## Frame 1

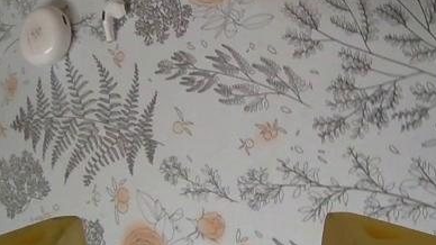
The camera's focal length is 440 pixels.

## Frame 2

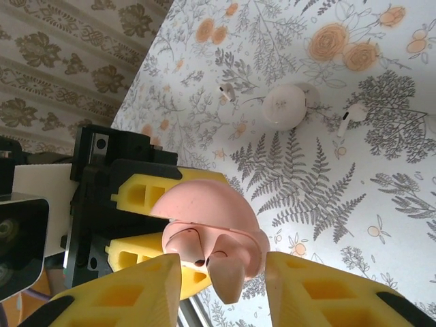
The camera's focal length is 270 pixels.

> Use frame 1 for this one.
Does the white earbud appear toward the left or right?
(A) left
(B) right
(A)
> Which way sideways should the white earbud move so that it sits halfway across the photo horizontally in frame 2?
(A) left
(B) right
(A)
